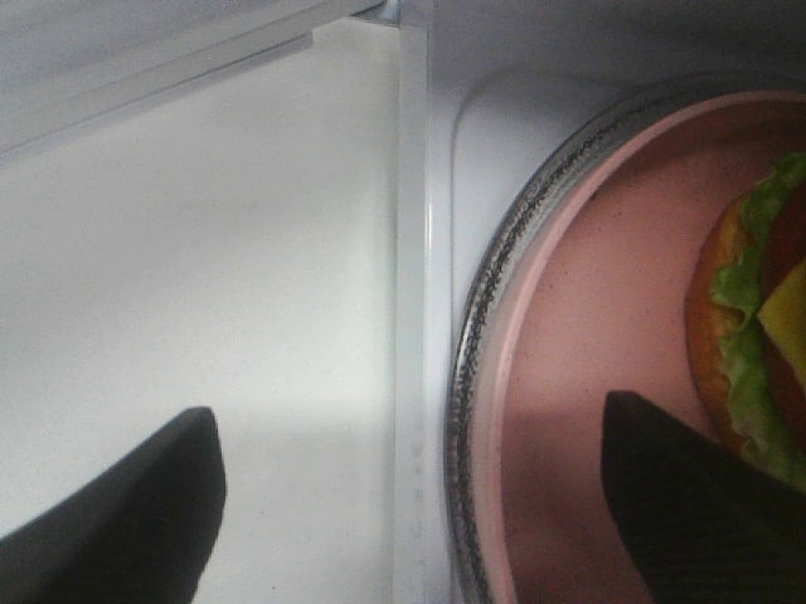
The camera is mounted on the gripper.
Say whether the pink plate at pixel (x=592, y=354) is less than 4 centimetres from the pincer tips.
Nope
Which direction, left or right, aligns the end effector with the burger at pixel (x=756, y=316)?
right
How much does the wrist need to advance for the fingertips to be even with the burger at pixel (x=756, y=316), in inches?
1.8
